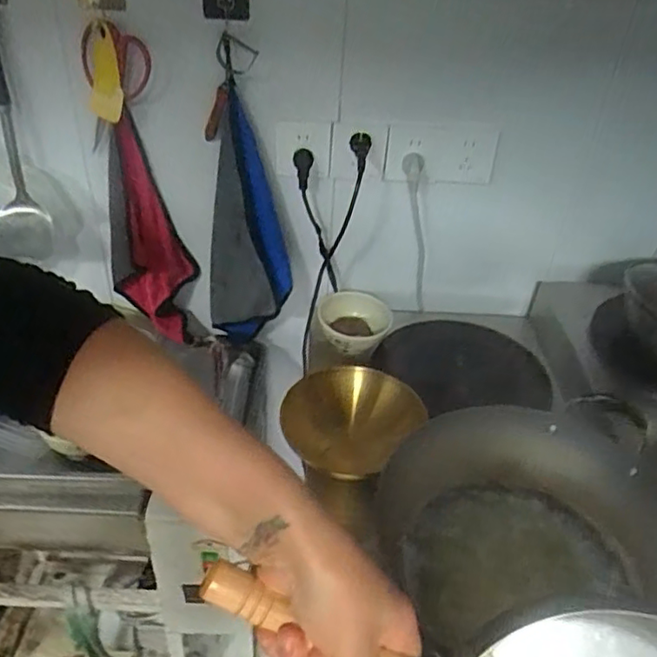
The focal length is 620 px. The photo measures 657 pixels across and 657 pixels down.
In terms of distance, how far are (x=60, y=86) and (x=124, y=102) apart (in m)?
0.095

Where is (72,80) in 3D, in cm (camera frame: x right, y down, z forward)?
(-37.0, -35.9, 89.6)

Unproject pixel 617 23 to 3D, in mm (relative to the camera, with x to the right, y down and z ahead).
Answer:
(472, -498, 1012)

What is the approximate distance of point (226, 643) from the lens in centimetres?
133.9

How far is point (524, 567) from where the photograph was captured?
2.336ft

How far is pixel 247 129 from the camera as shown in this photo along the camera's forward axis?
3.104 ft

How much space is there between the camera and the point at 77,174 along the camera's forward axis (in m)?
1.002

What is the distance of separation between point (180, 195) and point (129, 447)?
694mm

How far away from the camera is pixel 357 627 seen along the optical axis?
1.170 feet

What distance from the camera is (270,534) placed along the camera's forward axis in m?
0.364

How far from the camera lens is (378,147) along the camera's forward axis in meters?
0.971

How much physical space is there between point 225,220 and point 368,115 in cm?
28.3

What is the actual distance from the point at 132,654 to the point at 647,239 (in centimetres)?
131.5

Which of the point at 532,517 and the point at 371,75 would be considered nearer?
the point at 532,517

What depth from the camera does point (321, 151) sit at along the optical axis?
98.7cm

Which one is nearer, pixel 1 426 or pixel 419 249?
pixel 1 426

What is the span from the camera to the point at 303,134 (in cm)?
96.9

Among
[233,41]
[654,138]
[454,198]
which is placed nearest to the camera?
[233,41]

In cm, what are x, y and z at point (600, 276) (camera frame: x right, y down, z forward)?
(48.9, -9.3, 111.1)

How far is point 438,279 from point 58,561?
3.786 feet

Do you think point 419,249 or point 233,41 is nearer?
point 233,41

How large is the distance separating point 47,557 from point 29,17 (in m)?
1.207

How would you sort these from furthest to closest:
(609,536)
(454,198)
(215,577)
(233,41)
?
(454,198), (233,41), (609,536), (215,577)
